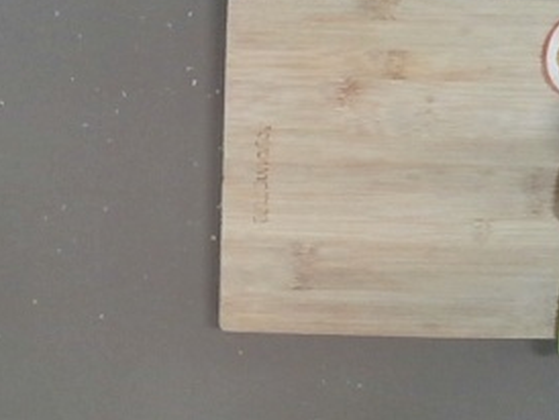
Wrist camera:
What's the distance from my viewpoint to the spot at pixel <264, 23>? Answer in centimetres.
50.3
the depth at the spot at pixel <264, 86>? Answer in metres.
0.514
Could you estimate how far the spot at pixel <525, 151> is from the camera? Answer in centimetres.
53.7
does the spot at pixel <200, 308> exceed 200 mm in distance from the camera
yes
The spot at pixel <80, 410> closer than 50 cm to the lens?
no
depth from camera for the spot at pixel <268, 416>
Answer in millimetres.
606
